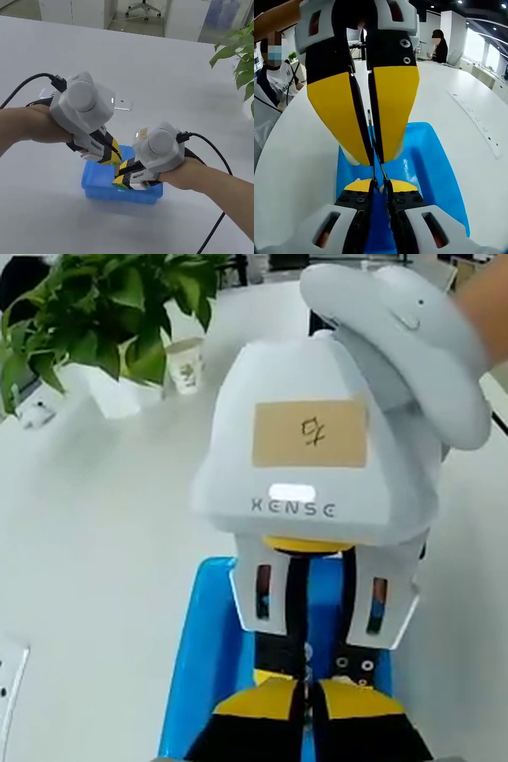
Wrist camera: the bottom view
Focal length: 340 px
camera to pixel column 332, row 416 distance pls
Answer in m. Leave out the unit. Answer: 0.071
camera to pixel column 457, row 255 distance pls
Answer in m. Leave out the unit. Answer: 3.568
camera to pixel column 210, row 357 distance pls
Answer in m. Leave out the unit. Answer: 0.651
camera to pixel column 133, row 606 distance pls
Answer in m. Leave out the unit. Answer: 0.273
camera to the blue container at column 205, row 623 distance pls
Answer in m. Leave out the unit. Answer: 0.212
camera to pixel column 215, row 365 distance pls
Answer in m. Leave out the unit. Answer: 0.611
